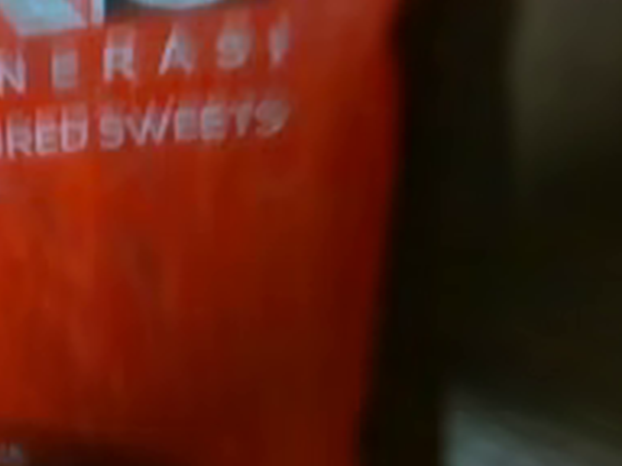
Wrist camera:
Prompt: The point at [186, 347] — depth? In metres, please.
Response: ~0.098 metres

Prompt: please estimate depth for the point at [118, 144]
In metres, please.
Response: ~0.096 metres

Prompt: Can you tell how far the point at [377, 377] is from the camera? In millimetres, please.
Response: ~122 millimetres

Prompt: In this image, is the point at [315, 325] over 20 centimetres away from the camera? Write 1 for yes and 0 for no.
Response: 0

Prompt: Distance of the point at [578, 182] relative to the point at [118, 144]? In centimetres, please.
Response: ~4.8 centimetres

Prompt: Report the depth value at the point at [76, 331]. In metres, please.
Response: ~0.095 metres

